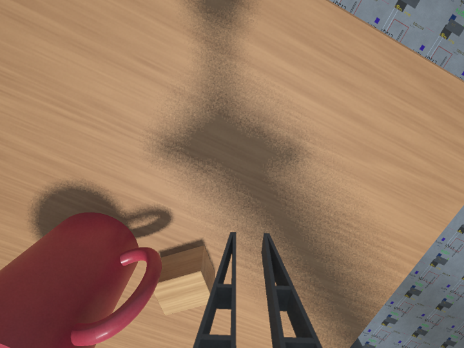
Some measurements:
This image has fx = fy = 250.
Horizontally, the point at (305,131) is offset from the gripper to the right.
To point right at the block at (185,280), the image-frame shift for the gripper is down.
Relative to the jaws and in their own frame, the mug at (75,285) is 98 millimetres to the left, 36 millimetres down and 3 millimetres forward.
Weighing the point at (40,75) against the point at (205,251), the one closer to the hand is the point at (205,251).
